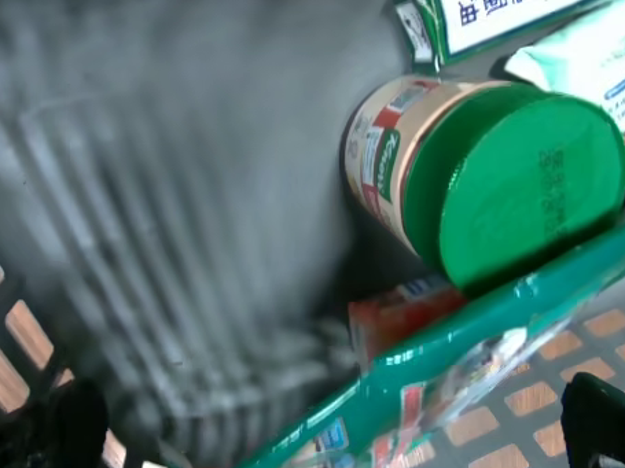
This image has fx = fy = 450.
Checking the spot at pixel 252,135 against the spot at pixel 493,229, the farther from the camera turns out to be the spot at pixel 252,135.
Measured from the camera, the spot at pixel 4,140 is 0.165 meters away.
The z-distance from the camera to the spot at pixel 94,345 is 0.204 meters.
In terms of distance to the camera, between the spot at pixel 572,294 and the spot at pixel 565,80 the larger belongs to the spot at pixel 565,80.
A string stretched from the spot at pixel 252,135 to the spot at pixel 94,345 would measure 0.118 meters.
